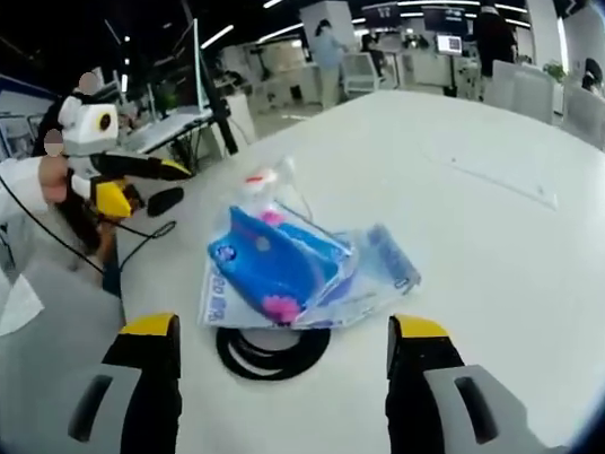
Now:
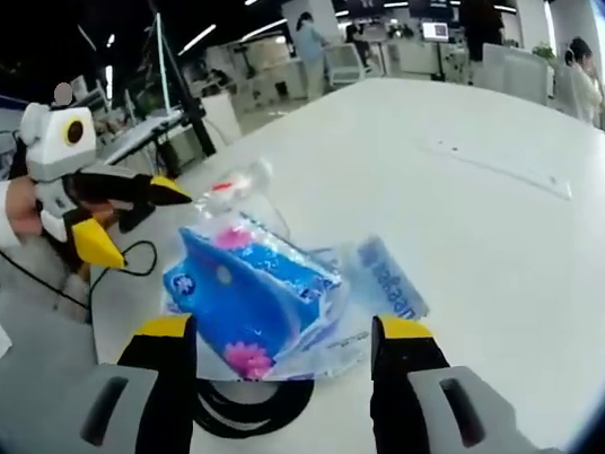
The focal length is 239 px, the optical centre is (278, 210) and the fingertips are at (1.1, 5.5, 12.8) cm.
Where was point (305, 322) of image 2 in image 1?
[328, 279]
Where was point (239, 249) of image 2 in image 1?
[275, 225]
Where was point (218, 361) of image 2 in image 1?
[253, 312]
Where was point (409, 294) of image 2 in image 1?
[405, 265]
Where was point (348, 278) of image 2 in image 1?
[358, 253]
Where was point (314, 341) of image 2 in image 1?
[332, 297]
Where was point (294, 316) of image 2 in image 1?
[320, 275]
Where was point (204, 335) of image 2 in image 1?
[242, 292]
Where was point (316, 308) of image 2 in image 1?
[337, 268]
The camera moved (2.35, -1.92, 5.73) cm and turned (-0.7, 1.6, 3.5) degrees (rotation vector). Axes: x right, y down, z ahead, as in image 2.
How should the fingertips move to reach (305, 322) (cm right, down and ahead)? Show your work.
In image 1: (328, 279)
Lens distortion: too large to triangulate
Depth by eye ≈ 13.8 cm
Right of the camera ≈ 1.7 cm
Down from the camera ≈ 7.1 cm
Offset = (right, down, depth) − fingertips = (1.7, 7.1, 13.8) − (1.1, 5.5, 12.8) = (0.6, 1.6, 1.0) cm
Would the fingertips close on that exact spot? maybe
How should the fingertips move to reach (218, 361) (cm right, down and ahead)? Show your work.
In image 1: (253, 312)
Lens distortion: too large to triangulate
Depth by eye ≈ 14.8 cm
Right of the camera ≈ -4.5 cm
Down from the camera ≈ 11.3 cm
Offset = (right, down, depth) − fingertips = (-4.5, 11.3, 14.8) − (1.1, 5.5, 12.8) = (-5.6, 5.8, 2.0) cm
Would the fingertips close on that exact spot? no
